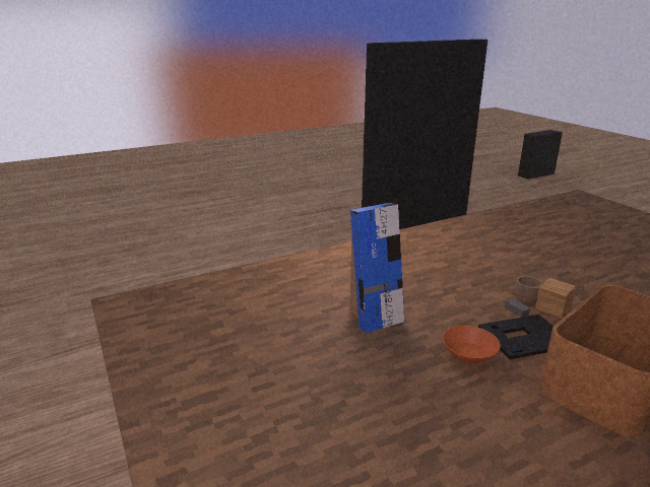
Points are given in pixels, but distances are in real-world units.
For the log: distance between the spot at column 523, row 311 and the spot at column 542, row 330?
approximately 6 cm
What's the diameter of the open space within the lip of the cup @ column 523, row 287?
approximately 5 cm
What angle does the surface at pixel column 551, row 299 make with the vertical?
approximately 0°
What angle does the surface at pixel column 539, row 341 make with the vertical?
approximately 90°
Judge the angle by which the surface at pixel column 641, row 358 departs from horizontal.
approximately 0°
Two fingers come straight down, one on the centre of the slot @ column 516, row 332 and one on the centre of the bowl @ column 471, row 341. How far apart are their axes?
approximately 12 cm
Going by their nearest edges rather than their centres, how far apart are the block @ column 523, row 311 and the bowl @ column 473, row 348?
approximately 14 cm
